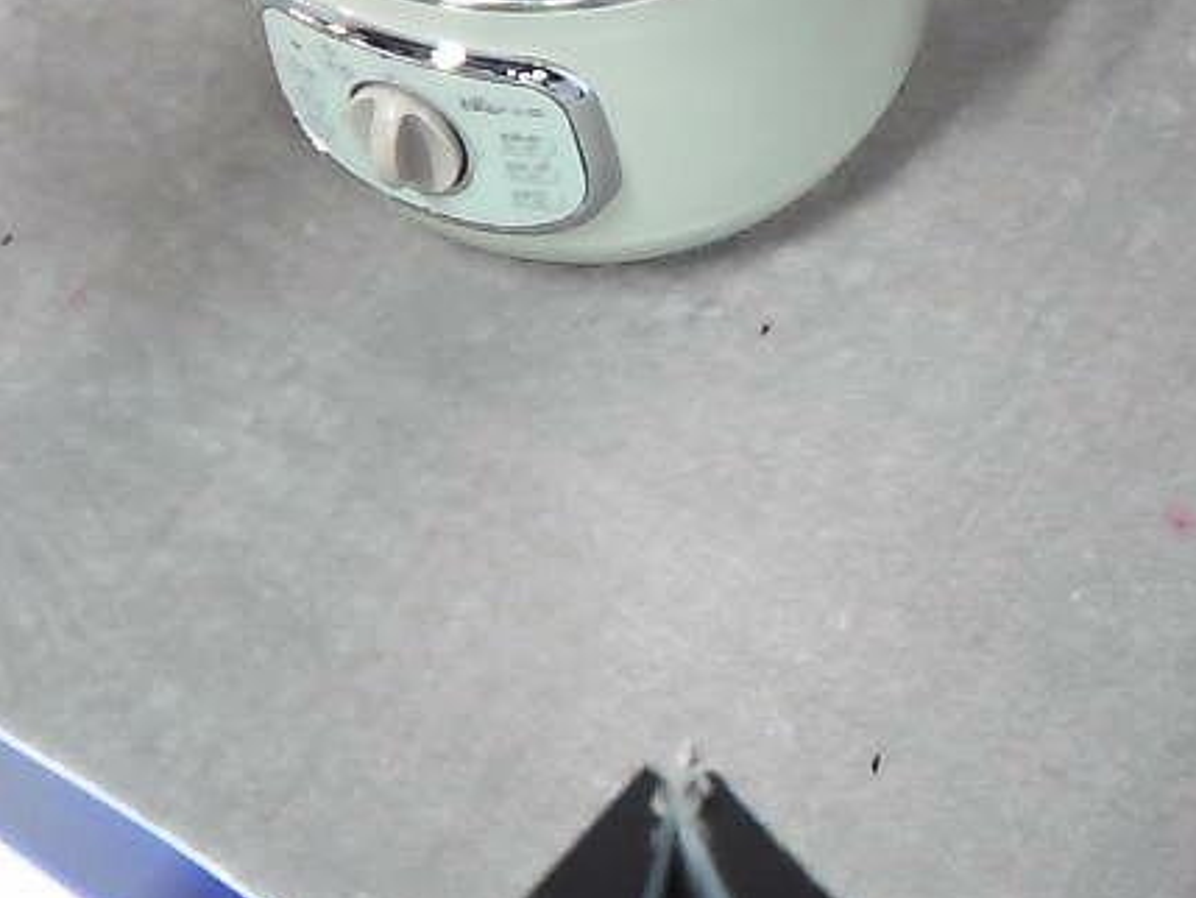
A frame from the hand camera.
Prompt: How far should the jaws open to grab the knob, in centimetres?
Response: 2.8 cm

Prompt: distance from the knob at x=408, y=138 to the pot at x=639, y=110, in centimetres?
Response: 7.2 cm

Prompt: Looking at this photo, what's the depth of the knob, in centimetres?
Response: 38.8 cm

